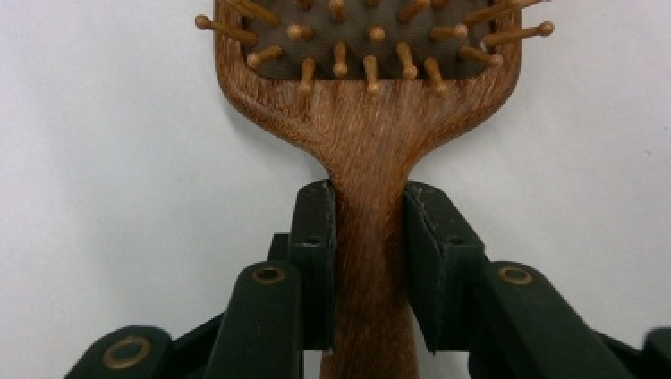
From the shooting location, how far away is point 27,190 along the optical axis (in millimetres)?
112

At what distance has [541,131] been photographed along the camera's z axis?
115 millimetres

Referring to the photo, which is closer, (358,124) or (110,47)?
(358,124)

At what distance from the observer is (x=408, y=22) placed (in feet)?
0.290

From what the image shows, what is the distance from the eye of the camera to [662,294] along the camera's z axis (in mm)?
109

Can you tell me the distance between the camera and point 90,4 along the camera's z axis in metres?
0.120

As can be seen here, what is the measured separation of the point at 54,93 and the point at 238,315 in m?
0.103

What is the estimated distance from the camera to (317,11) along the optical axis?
0.089 metres

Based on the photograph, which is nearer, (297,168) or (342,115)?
(342,115)

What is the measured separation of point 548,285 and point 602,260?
0.062 meters

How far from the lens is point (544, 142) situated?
115 millimetres

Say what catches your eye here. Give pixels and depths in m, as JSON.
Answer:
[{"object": "hairbrush", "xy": [369, 109], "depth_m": 0.089}]

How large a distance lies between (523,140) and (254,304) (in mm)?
93

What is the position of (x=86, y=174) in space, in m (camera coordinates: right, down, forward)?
(-0.073, -0.004, 0.113)

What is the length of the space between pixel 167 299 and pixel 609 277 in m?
0.125

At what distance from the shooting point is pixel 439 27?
0.087 meters

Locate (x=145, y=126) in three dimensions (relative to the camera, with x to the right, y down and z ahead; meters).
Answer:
(-0.056, -0.019, 0.115)
